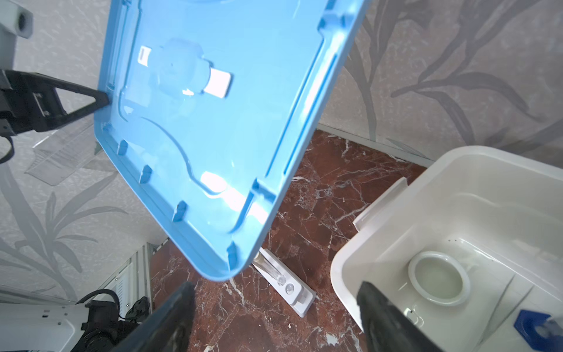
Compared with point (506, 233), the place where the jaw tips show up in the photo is lower.
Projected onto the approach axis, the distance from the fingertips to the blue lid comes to 9.7cm.
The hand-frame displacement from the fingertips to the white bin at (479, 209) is 28.4cm to the right, 7.1cm down and 15.8cm forward.
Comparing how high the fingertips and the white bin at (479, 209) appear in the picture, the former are lower.
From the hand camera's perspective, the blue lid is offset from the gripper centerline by 2.8cm up.
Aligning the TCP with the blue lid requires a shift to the left.
